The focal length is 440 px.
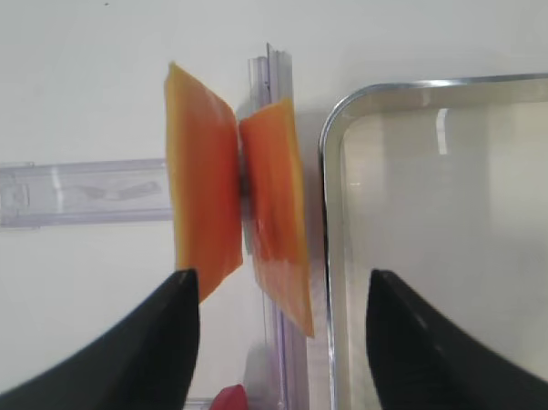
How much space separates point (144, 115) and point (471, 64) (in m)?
0.175

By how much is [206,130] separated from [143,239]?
0.365 feet

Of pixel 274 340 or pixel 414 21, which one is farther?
pixel 274 340

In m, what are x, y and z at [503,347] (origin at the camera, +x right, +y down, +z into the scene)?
(0.119, 0.074, 0.236)

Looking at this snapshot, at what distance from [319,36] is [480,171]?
0.357 ft

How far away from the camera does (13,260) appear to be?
274mm

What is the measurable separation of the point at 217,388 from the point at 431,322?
0.663 ft

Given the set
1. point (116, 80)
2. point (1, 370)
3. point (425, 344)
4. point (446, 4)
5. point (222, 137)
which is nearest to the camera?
point (425, 344)

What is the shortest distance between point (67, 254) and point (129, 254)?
0.038m

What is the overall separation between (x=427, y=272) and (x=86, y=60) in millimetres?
222

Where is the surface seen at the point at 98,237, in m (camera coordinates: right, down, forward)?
(-0.102, 0.019, 0.264)

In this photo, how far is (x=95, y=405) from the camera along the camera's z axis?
0.207 ft

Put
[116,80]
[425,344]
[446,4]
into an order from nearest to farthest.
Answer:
1. [425,344]
2. [446,4]
3. [116,80]

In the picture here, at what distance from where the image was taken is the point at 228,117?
209mm

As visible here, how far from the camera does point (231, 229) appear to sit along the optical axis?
8.15 inches

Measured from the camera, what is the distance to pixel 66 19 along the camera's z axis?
25.3 centimetres

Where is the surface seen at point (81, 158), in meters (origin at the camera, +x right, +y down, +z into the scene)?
(-0.111, -0.027, 0.260)

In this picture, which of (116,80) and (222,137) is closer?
(222,137)

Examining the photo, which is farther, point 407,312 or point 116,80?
point 116,80

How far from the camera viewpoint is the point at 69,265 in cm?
26.8

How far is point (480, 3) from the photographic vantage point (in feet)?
0.707

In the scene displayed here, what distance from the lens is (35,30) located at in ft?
0.842

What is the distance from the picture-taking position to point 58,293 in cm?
27.1
